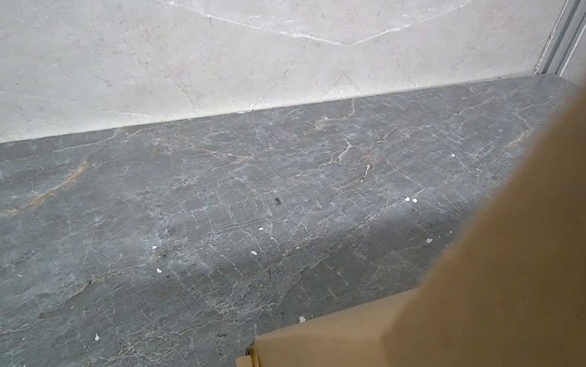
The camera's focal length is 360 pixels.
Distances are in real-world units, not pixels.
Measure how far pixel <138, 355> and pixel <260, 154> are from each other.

Roughly 0.229 meters.

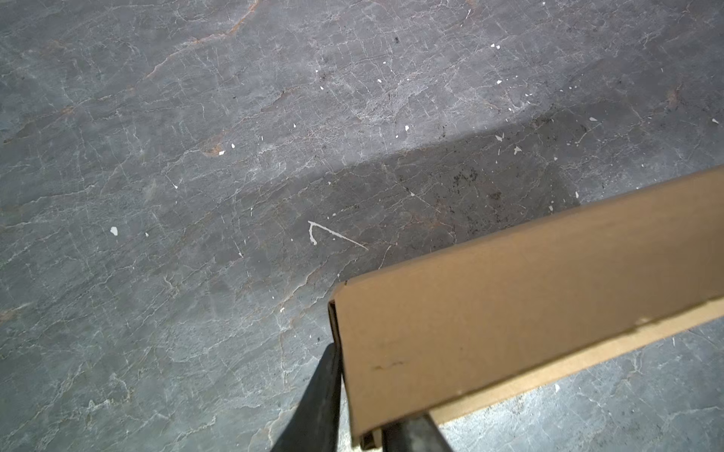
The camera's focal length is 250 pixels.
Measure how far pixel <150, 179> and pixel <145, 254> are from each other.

Roughly 0.077 meters.

